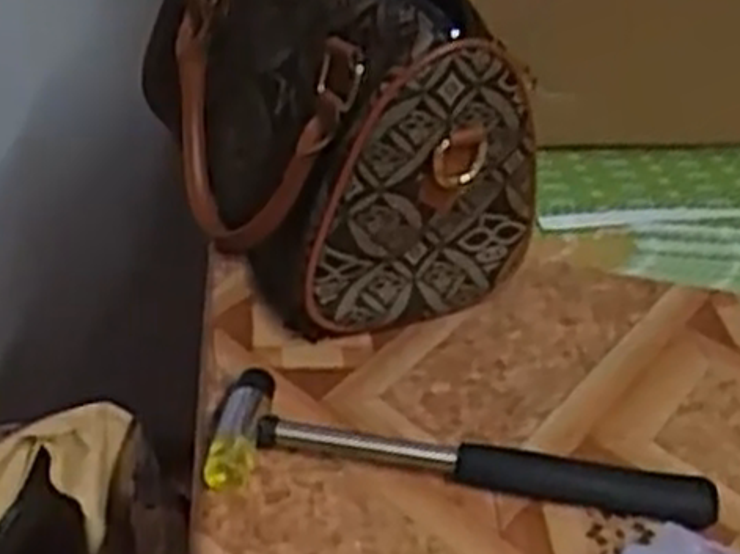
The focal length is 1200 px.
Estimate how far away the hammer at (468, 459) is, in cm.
50.8
